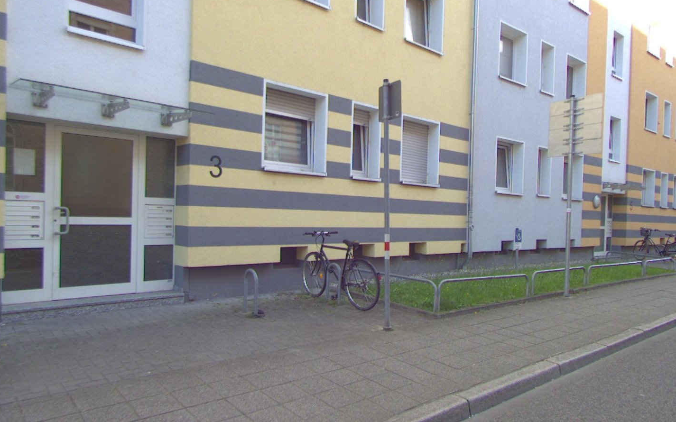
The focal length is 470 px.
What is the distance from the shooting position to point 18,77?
525 centimetres

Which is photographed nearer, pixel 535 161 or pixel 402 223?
pixel 402 223

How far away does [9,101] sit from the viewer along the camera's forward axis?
5.20 m

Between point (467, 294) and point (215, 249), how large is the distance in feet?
12.8

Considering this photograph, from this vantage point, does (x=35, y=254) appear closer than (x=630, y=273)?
Yes

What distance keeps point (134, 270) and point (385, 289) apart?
12.4 ft

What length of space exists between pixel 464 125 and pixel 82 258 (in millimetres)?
8194

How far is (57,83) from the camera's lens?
474 cm

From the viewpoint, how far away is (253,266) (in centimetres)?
739

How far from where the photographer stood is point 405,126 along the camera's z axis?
32.4 feet

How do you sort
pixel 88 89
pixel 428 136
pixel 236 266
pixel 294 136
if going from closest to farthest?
1. pixel 88 89
2. pixel 236 266
3. pixel 294 136
4. pixel 428 136

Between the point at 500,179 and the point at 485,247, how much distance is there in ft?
8.23

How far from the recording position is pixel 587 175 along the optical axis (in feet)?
47.8

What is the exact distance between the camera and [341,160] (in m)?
8.35

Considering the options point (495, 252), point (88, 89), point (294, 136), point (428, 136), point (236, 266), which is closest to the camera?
point (88, 89)

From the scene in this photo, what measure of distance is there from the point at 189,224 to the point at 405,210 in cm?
456

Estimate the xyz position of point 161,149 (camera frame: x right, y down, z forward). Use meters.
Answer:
(-2.51, -0.84, 6.71)

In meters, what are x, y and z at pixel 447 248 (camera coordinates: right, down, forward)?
(2.42, 0.81, 10.45)

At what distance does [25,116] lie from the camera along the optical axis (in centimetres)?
558

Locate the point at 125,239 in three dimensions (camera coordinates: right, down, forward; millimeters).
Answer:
(-2870, 367, 6343)

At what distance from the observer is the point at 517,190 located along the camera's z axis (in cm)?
1207

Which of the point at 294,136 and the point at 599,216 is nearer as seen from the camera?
the point at 294,136

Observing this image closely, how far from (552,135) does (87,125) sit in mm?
7826
